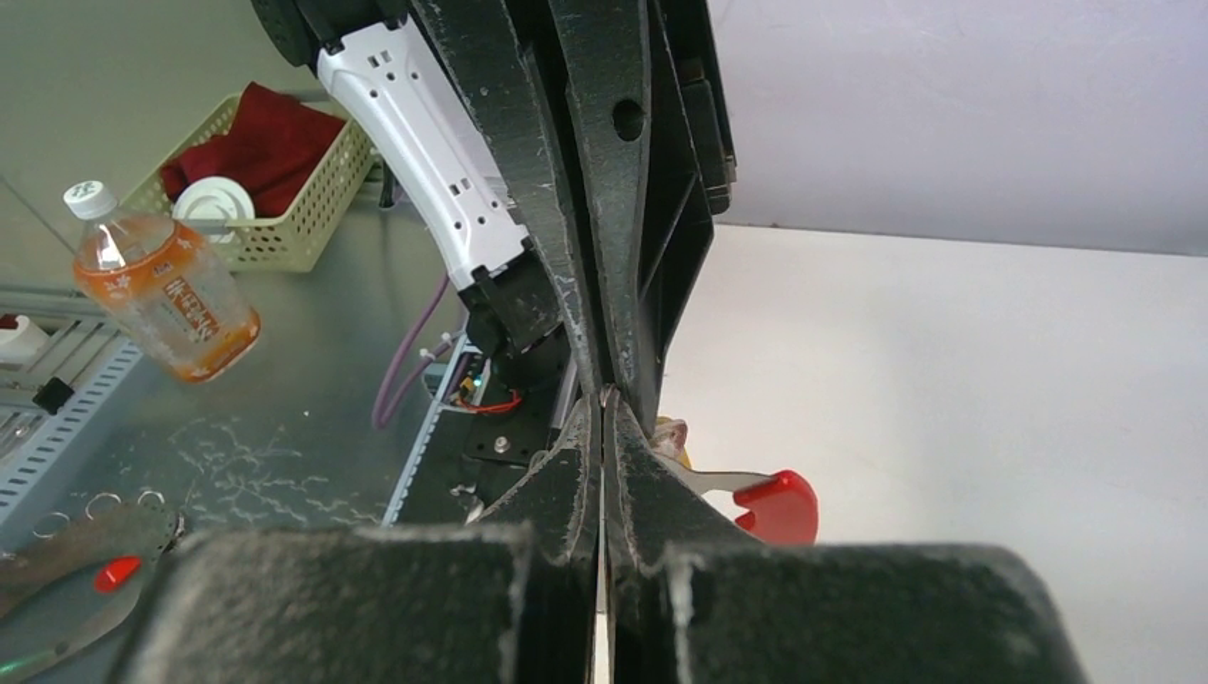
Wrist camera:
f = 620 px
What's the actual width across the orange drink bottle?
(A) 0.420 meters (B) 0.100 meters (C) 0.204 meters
B

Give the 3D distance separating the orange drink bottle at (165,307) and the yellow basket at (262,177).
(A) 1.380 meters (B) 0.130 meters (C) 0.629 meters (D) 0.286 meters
D

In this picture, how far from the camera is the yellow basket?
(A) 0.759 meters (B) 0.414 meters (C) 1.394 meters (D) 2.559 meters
A

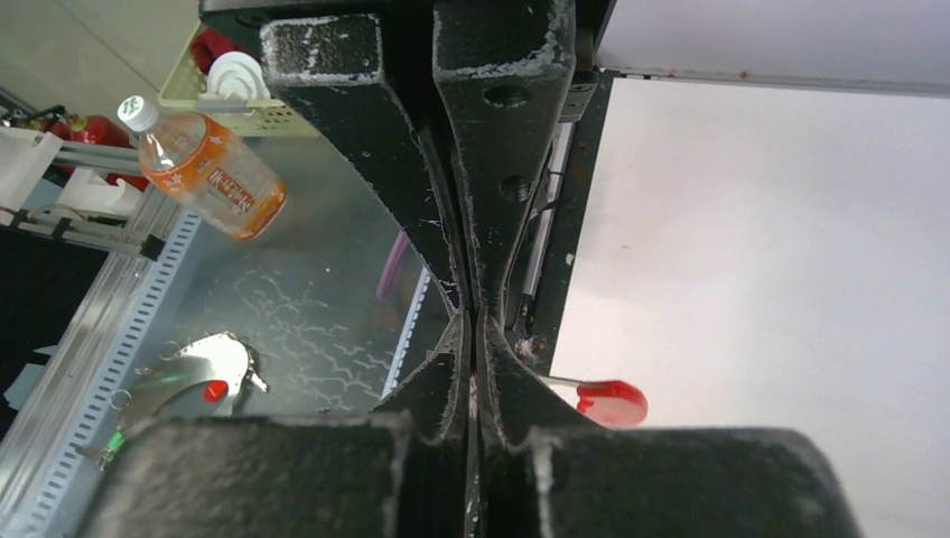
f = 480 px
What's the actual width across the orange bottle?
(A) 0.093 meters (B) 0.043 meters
A

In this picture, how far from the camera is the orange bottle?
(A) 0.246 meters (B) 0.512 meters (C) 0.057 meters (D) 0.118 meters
B

